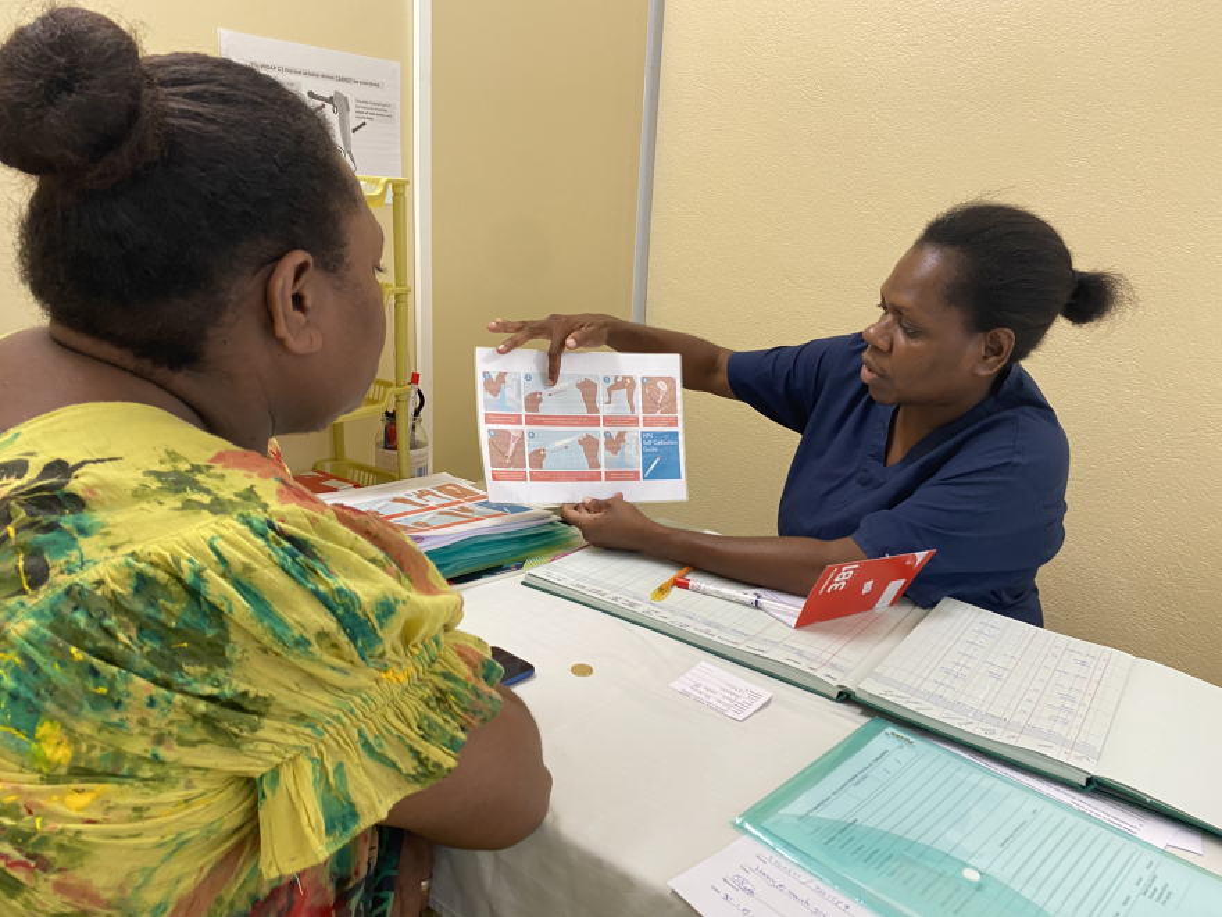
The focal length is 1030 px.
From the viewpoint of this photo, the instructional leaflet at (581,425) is 1.5 meters away.
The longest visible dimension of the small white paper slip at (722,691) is 0.1 meters.
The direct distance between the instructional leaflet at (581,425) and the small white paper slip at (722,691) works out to 0.5 meters.
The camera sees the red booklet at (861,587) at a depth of 1.2 meters.
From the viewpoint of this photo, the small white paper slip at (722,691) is 1.0 meters away.
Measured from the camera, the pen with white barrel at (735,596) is 1.2 meters away.
